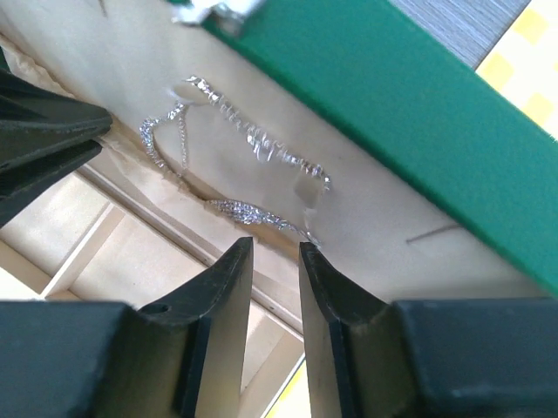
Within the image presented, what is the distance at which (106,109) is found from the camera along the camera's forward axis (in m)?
0.152

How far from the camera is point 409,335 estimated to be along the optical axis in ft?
0.110

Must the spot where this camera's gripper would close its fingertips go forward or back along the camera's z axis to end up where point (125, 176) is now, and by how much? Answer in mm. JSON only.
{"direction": "forward", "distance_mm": 22}

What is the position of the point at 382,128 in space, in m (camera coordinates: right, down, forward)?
(0.022, -0.018, 0.074)

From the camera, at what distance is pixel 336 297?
0.279ft

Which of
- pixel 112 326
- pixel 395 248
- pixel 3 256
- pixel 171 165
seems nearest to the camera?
pixel 112 326

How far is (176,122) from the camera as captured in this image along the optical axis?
12.5cm

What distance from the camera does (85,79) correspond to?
138 mm

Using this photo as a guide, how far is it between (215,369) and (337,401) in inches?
0.98

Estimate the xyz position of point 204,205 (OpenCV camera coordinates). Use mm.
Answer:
(-36, -2, 163)

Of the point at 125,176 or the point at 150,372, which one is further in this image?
the point at 125,176

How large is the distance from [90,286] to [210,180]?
0.158 metres

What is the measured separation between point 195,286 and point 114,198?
4.63 inches

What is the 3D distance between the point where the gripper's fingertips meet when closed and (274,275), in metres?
0.034

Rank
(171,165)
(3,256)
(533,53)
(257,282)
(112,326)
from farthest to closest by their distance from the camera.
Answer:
(533,53)
(3,256)
(257,282)
(171,165)
(112,326)

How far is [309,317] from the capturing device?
99 mm

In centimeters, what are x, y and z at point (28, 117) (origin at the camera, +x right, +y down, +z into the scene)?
(-8.6, -3.1, 11.5)

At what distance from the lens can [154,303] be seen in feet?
0.261

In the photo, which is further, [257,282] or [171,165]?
[257,282]

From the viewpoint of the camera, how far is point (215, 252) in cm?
18.5

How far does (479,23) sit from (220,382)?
35.9 centimetres

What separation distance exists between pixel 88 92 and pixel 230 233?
89 millimetres

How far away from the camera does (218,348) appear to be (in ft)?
0.235

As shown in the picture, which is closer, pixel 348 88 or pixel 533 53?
pixel 348 88

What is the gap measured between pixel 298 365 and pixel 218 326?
0.492 ft

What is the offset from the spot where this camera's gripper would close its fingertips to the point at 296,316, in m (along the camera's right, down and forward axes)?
(0.012, 0.047, 0.054)

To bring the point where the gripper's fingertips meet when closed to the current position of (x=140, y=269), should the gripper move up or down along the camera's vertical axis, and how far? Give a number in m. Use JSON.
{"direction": "down", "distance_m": 0.027}
